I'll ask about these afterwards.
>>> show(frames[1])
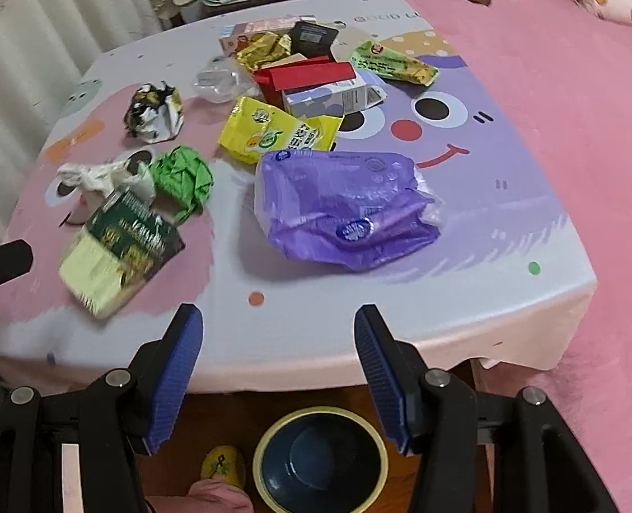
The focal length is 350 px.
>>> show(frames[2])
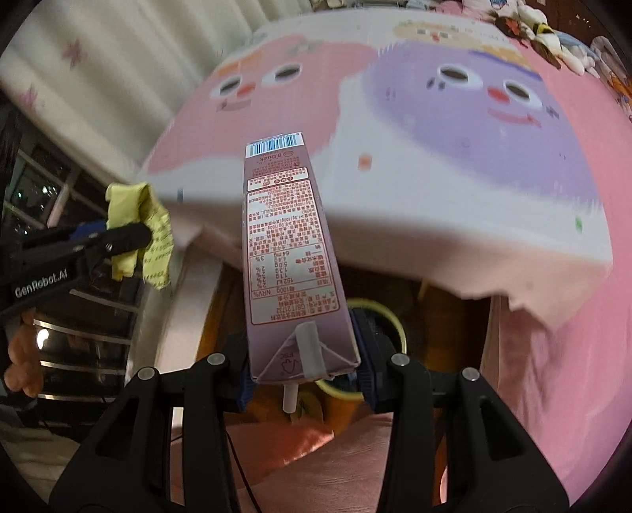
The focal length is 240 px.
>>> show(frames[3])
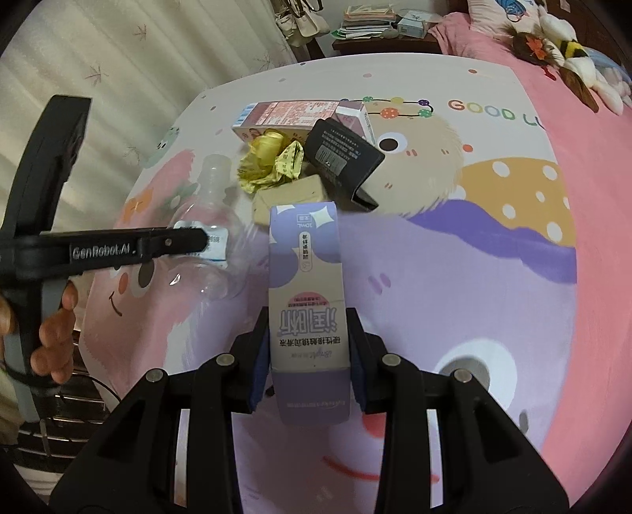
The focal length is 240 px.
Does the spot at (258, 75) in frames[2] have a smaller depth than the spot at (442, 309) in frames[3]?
No.
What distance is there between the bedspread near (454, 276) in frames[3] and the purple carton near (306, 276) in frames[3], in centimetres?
10.4 cm.
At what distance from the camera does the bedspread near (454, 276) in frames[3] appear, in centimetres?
14.2 cm.
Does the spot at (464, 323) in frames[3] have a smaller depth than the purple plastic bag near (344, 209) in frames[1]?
Yes.
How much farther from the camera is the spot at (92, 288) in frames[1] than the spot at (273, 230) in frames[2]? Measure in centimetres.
12.6 cm.
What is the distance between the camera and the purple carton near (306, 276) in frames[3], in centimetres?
10.9 cm.
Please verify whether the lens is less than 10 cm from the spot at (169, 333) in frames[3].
No.
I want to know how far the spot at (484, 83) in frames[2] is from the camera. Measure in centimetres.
19.7 cm.
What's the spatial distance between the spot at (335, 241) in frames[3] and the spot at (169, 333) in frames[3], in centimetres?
20.5 cm.
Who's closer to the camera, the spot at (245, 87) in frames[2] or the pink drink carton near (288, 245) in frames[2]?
The pink drink carton near (288, 245) in frames[2].
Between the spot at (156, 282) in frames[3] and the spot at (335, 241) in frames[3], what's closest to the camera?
The spot at (335, 241) in frames[3].
